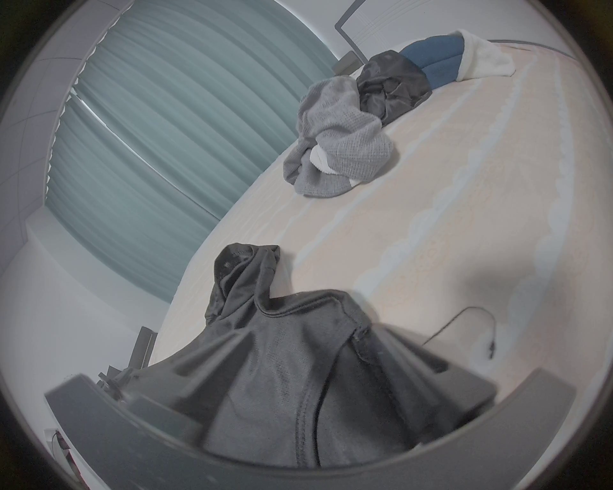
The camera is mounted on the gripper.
Which object has the greater depth, the point at (336, 290) or the point at (450, 285)? Tell me briefly.
The point at (336, 290), it's more distant.
distance camera the point at (437, 157)
Tell me briefly.
It's roughly 116 millimeters from the lens.
From where this photo was taken, how far away is the point at (185, 256)? Tell me briefly.
Around 1546 millimeters.
What depth would a depth sensor at the camera report for the point at (398, 123)? Tell me briefly.
Looks like 202 millimeters.
Find the depth of the point at (257, 127). Tell me briefly.
1081 millimeters, roughly.
Estimate how far from the lens the point at (207, 137) is. Tell me briefly.
It's about 1031 millimeters away.
In three-dimensional space, how far apart are the point at (336, 290) and the point at (450, 285)? Tell me briefly.
About 75 millimeters, straight-line.
